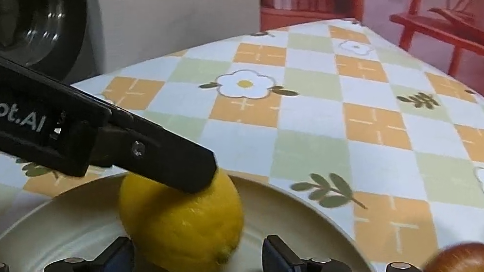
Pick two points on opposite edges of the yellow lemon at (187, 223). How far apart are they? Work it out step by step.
Physical span ≈ 4.9 cm
Edges: (124, 227), (243, 221)
Apparent span = √((243 − 124)² + (227 − 221)²) = 119 px
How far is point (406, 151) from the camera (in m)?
0.257
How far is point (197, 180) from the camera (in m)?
0.134
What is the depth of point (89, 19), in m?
1.229
